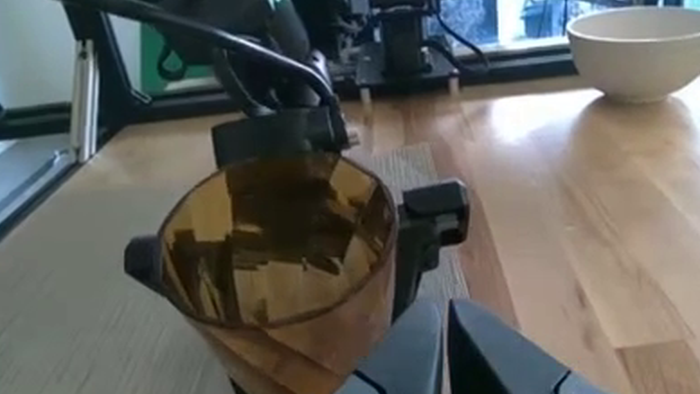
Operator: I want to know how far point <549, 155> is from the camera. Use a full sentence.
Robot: Point <549, 155> lies at roughly 517 mm from the camera.
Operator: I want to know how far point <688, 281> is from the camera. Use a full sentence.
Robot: Point <688, 281> lies at roughly 330 mm from the camera.
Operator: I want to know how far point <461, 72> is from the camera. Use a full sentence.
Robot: Point <461, 72> lies at roughly 732 mm from the camera.
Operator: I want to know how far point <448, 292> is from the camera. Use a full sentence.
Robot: Point <448, 292> lies at roughly 357 mm from the camera.
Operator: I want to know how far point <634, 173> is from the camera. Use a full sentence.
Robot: Point <634, 173> lies at roughly 461 mm from the camera.
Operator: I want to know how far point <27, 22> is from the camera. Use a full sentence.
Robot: Point <27, 22> lies at roughly 3379 mm from the camera.
